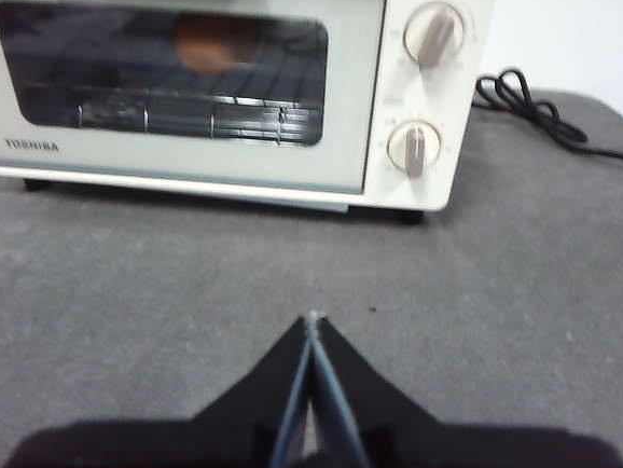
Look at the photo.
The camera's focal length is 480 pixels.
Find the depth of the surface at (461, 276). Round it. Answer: 0.35 meters
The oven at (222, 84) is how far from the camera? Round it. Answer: 0.34 meters
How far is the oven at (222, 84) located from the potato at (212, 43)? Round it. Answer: 0.03 meters
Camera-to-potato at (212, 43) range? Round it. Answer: 0.32 meters
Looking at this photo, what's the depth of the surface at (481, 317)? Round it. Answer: 0.32 meters
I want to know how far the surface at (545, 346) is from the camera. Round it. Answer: 0.30 meters
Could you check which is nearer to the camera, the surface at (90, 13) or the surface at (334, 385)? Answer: The surface at (334, 385)
